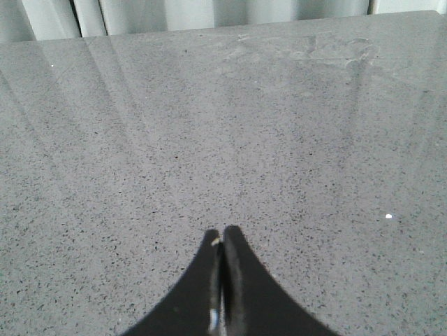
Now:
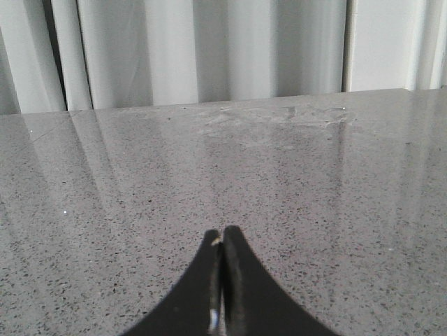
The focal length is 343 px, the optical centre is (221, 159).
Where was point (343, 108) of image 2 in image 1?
[367, 40]
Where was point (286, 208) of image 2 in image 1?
[299, 170]
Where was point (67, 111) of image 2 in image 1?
[82, 38]
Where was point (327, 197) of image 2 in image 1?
[338, 158]
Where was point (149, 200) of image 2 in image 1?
[176, 156]
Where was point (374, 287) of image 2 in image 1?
[368, 253]
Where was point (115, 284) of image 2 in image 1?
[156, 242]
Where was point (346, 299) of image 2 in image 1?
[343, 263]
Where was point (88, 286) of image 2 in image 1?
[134, 243]
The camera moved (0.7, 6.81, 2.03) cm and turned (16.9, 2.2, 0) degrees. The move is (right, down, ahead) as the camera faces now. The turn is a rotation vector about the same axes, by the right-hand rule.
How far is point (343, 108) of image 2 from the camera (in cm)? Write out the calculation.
In image 1: (367, 40)
Lens distortion: small
Without the rotation = (367, 40) rotated by (-16.9, -2.2, 0) degrees = (344, 147)
Shift in y = 147 - 108 = 39 px
Pixels from centre = 147 - 159 = -12 px
Depth = (focal length * move down - pixels from centre * move ahead) / shift = (343 * 6.81 - (-12) * 2.03) / 39 = (2335.83 - (-24.36)) / 39 = 2360.19 / 39 = 60.5 cm
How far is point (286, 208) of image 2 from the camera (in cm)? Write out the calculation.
In image 1: (299, 170)
Lens distortion: small
Without the rotation = (299, 170) rotated by (-16.9, -2.2, 0) degrees = (289, 275)
Shift in y = 275 - 208 = 67 px
Pixels from centre = 275 - 159 = 116 px
Depth = (focal length * move down - pixels from centre * move ahead) / shift = (343 * 6.81 - 116 * 2.03) / 67 = (2335.83 - 235.48) / 67 = 2100.35 / 67 = 31.3 cm
